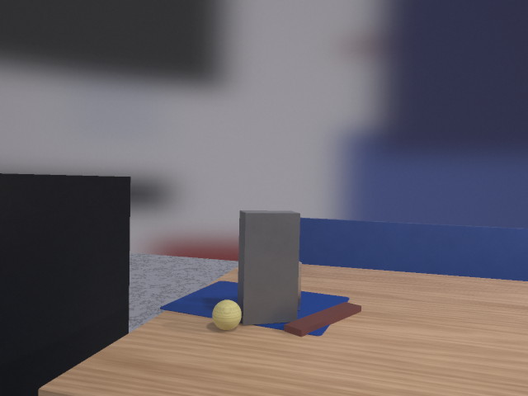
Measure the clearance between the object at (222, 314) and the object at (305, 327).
About 0.059 meters.
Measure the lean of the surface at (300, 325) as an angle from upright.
About 89°.
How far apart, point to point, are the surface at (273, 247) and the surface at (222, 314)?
About 0.114 meters.
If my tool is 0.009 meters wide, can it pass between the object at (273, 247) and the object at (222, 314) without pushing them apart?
No.
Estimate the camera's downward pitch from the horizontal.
About 2°.
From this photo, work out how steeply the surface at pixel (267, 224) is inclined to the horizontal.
About 90°.
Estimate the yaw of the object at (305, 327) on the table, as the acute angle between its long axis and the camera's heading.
About 42°.
